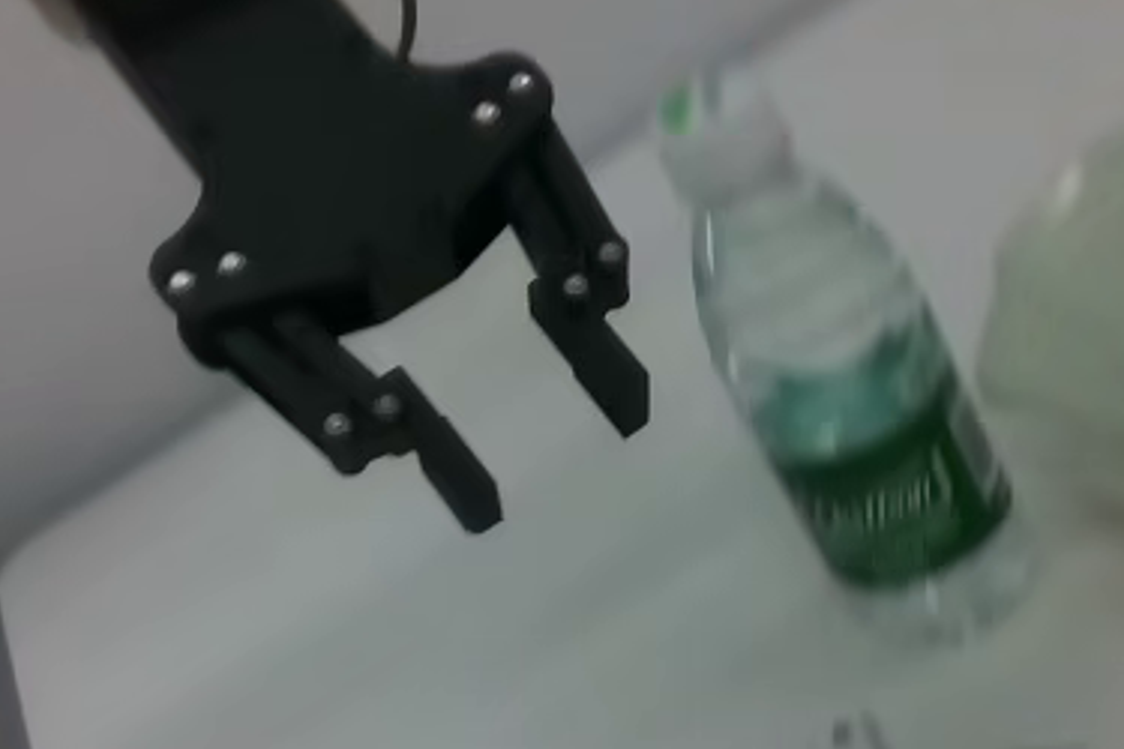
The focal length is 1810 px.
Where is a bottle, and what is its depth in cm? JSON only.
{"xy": [819, 325], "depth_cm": 47.2}
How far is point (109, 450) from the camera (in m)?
0.902
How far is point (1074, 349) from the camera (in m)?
0.553
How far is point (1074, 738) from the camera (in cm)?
48.1
